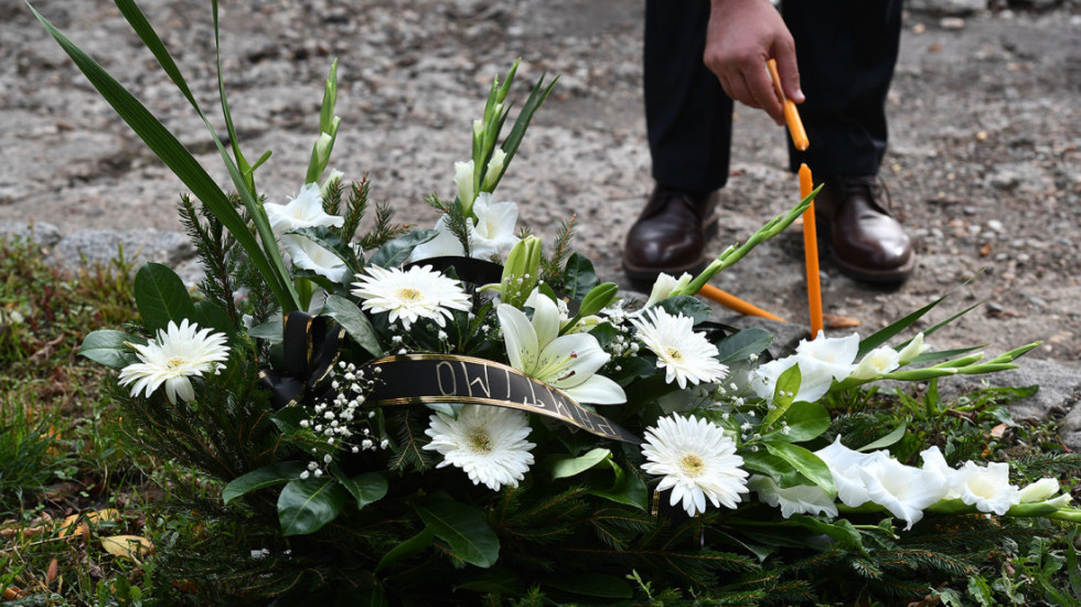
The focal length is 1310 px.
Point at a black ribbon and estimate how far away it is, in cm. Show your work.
Pixel: (480, 390)
Edge pixels: (370, 363), (641, 440)
Span in pixels = sqrt((641 - 370)**2 + (440 - 363)**2) = 282 px
True span ~ 22.9 cm
Distance = focal length * true span / span in pixels = 1310 * 22.9 / 282 = 106.4 cm
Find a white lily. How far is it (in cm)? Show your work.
Pixel: (557, 354)
Edge pixels: (496, 308), (624, 402)
Span in pixels = sqrt((624 - 496)**2 + (402 - 308)**2) = 159 px
True span ~ 13.2 cm
Distance = focal length * true span / span in pixels = 1310 * 13.2 / 159 = 108.8 cm
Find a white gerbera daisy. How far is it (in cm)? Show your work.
Pixel: (410, 294)
Edge pixels: (353, 285), (469, 301)
Span in pixels = sqrt((469 - 353)**2 + (301 - 285)**2) = 117 px
True span ~ 9.6 cm
Distance = focal length * true span / span in pixels = 1310 * 9.6 / 117 = 107.5 cm
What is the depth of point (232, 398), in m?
1.074
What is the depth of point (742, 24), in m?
1.361
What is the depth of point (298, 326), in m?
1.076
